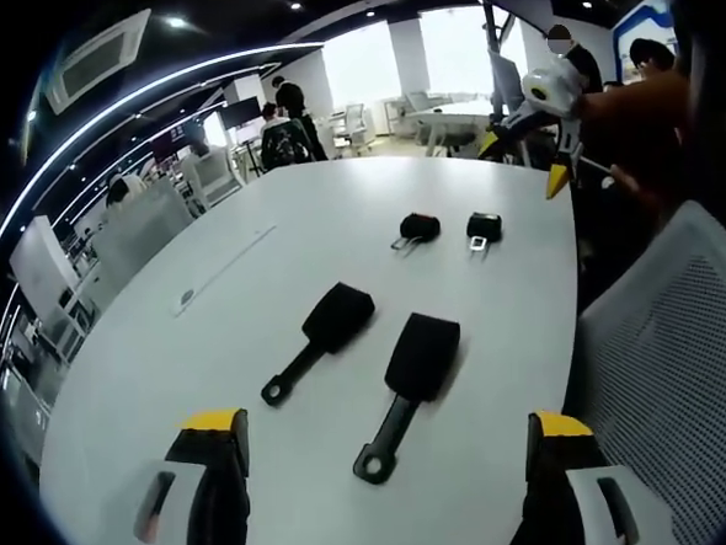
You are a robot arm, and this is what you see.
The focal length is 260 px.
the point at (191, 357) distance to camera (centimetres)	31.1
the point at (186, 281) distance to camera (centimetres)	49.1
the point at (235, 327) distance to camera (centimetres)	33.3
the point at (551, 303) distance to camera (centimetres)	23.5
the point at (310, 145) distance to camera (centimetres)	268.8
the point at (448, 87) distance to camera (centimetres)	314.5
